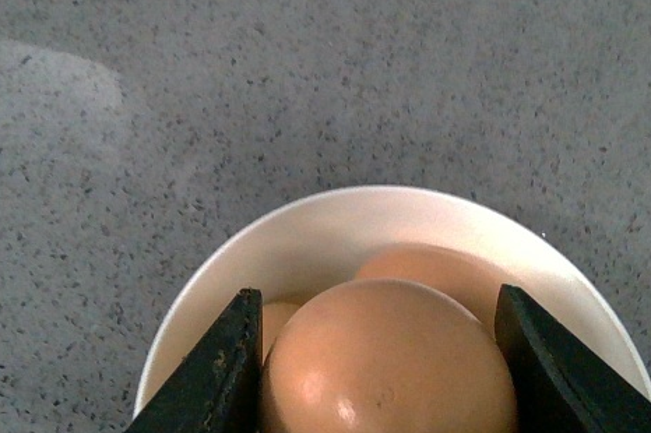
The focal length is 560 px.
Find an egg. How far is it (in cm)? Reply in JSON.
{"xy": [386, 414], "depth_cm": 7.3}
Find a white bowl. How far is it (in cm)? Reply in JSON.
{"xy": [306, 246], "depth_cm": 15.4}
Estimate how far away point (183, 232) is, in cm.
20.3
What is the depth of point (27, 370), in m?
0.175
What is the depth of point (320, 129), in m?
0.229
